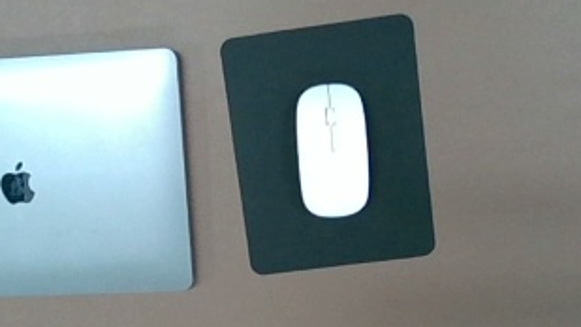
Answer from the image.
Which side of the silver laptop, left or right in the camera view, faces away from the white mouse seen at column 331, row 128?
(A) right
(B) left
B

If you need the shorter item, which of the silver laptop or the white mouse should you not choose?
(A) the white mouse
(B) the silver laptop
B

If this photo is mirrored horizontally, which side of the white mouse will the silver laptop be on, left or right?
(A) left
(B) right
B

If a short strip of tape had to go all the way around its width, which is it more likely to reach around, the white mouse or the silver laptop?
(A) the white mouse
(B) the silver laptop
A

